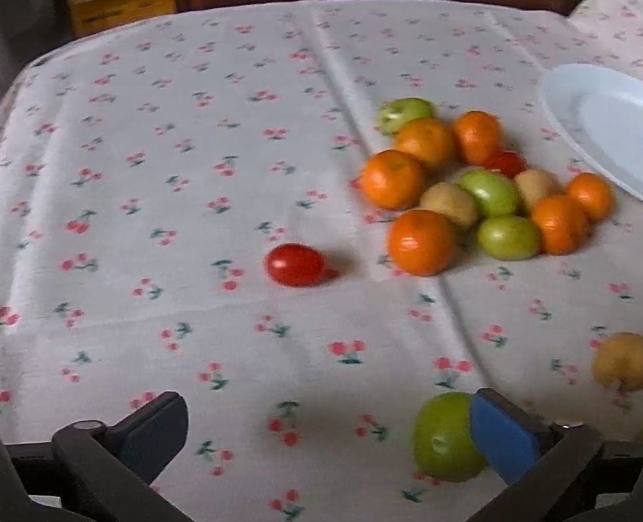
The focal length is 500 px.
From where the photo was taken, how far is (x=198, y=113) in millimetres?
311

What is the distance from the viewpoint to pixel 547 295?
227 millimetres

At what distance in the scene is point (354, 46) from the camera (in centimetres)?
37.7

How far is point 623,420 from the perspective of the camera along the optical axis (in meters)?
0.18

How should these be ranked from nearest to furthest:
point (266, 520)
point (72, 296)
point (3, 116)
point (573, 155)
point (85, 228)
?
1. point (266, 520)
2. point (72, 296)
3. point (85, 228)
4. point (573, 155)
5. point (3, 116)

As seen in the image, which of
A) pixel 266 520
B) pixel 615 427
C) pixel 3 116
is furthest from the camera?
pixel 3 116

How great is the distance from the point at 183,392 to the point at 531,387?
14.4cm

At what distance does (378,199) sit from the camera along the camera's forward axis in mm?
250

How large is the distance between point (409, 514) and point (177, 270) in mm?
147

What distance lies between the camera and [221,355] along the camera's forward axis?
19.9 centimetres

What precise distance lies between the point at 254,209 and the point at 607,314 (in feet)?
0.62

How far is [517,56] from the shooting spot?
0.40 m

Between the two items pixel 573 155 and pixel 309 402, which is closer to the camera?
pixel 309 402

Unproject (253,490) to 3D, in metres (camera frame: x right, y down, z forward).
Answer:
(-0.025, 0.081, 0.163)

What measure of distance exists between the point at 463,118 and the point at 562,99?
0.412 ft

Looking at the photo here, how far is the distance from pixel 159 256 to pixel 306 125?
0.13 m

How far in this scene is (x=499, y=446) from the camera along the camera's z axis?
11.6 centimetres

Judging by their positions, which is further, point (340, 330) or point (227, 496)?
point (340, 330)

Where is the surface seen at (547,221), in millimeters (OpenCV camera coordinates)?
(114, -21, 232)

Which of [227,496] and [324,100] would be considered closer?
[227,496]

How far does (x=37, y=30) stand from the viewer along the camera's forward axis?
0.47 metres

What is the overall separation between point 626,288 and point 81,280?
0.914 ft

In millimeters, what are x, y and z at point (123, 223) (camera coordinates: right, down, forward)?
(-102, -20, 243)
